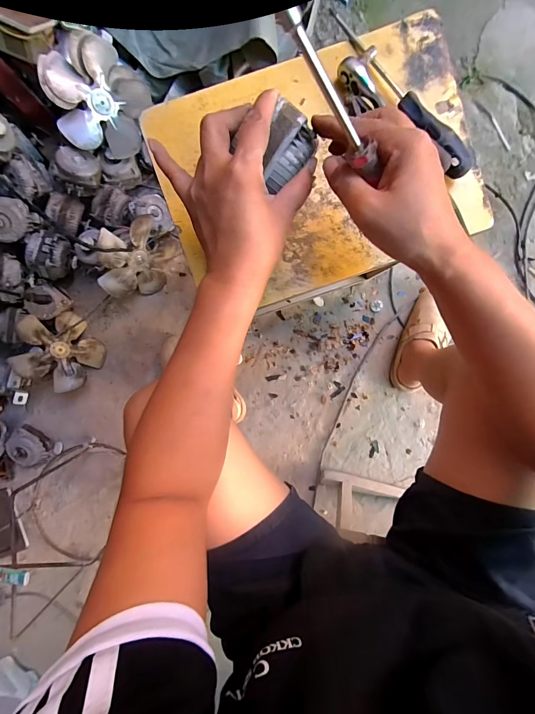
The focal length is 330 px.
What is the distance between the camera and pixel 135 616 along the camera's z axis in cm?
17.7

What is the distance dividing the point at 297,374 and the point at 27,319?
607 millimetres

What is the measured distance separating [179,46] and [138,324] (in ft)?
1.877

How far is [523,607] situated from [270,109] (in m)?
0.516

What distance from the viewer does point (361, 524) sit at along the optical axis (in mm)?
783

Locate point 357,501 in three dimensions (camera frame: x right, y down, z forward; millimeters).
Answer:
(214, 344, 795)

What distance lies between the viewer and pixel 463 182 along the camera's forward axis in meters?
0.368

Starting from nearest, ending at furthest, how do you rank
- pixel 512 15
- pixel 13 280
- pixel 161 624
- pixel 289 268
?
1. pixel 161 624
2. pixel 289 268
3. pixel 13 280
4. pixel 512 15

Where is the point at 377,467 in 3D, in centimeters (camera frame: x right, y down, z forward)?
(26.3, 26.5, 80.1)

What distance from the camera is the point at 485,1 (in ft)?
2.617

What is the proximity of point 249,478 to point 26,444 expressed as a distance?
668 millimetres

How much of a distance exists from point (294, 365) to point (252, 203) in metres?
0.570

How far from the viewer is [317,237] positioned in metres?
0.365

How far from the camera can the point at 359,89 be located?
13.39 inches

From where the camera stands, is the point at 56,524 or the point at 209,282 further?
the point at 56,524

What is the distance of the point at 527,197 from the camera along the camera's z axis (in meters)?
0.766

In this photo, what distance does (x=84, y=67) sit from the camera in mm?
607

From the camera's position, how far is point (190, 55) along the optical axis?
649 millimetres

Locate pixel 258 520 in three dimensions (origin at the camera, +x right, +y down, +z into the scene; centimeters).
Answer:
(-1.0, 18.3, 37.5)

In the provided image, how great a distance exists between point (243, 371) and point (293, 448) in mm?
221

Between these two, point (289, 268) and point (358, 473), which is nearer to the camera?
point (289, 268)

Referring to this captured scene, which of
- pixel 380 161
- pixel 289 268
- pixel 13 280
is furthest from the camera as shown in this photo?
pixel 13 280
